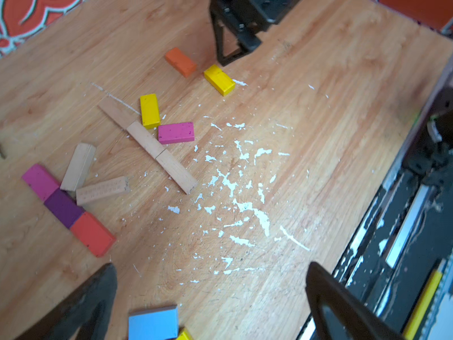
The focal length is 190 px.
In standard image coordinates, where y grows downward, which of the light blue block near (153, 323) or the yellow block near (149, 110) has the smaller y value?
the yellow block
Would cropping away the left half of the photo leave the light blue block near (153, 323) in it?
no
